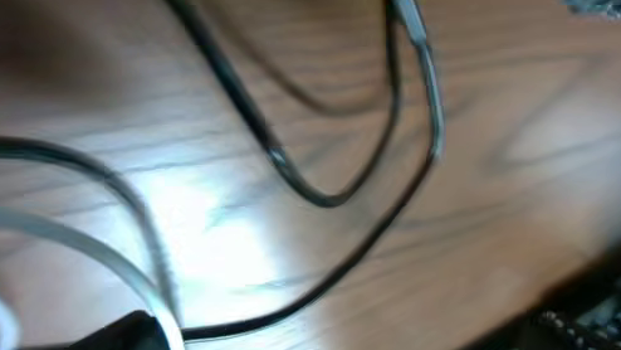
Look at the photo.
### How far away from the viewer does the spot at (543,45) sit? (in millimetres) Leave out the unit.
221

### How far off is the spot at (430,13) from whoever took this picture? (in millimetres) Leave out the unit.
184

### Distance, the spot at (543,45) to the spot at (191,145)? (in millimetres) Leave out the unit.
197

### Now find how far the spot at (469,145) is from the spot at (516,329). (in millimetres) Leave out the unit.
191

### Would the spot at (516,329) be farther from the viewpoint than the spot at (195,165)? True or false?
true

